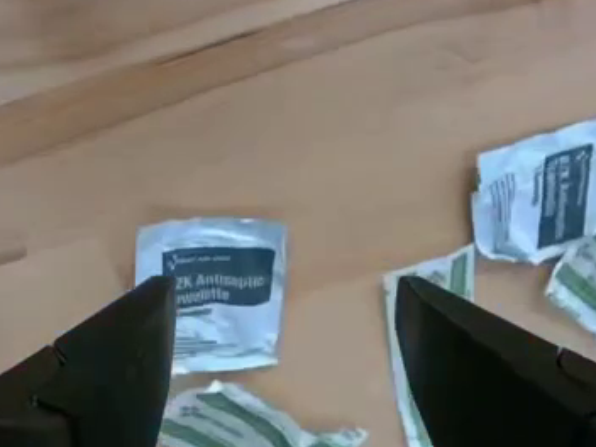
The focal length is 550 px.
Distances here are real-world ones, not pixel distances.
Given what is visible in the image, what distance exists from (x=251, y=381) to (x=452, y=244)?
0.280 feet

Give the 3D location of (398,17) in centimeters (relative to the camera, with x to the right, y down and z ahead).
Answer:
(2.8, -5.9, 15.9)

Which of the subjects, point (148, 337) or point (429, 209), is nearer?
point (148, 337)

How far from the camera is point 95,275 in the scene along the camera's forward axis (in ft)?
0.532

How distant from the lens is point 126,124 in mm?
147

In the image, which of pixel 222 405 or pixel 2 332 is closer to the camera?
pixel 2 332

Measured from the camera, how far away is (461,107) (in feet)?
0.579

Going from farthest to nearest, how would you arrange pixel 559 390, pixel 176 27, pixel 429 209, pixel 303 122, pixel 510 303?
1. pixel 510 303
2. pixel 429 209
3. pixel 303 122
4. pixel 176 27
5. pixel 559 390

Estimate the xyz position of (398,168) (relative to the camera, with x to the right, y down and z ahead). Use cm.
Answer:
(3.1, -1.8, 17.9)

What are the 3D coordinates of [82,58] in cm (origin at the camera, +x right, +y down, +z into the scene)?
(-5.7, -4.3, 13.7)

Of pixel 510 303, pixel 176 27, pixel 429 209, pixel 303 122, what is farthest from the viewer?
pixel 510 303

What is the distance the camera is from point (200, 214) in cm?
16.5

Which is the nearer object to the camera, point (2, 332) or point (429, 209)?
point (2, 332)

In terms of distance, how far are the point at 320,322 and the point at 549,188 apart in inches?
3.53

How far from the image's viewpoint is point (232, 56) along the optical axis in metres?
0.149

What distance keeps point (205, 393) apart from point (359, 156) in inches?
3.79

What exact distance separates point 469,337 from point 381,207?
4.16 inches

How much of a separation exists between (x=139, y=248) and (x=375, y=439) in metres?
0.127

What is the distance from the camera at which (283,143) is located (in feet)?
0.537

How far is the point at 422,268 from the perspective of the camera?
0.195 meters

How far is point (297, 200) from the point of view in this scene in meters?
0.173

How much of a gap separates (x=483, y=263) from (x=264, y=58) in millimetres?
109

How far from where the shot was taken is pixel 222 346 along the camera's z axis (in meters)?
0.182
